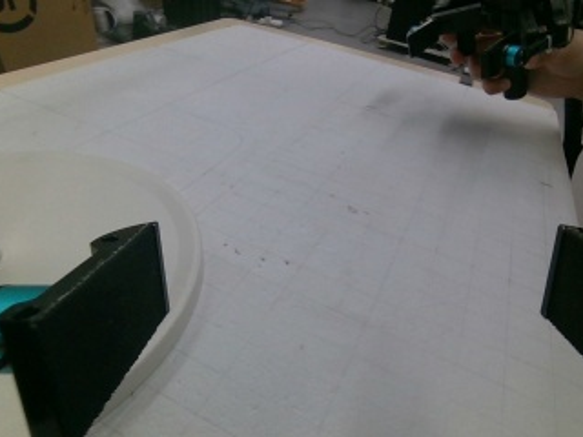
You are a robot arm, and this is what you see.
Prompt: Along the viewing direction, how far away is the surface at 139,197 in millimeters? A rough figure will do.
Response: 257 millimeters.

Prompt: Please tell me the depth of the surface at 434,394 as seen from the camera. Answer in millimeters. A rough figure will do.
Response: 179 millimeters.

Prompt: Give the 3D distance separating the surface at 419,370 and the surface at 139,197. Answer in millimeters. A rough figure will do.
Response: 194 millimeters.

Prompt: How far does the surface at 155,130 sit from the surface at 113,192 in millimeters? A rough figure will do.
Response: 116 millimeters.

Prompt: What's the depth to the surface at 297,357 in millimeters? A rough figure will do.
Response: 187 millimeters.

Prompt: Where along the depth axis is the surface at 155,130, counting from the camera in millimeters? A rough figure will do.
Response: 356 millimeters.

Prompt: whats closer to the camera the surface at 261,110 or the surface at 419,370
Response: The surface at 419,370.

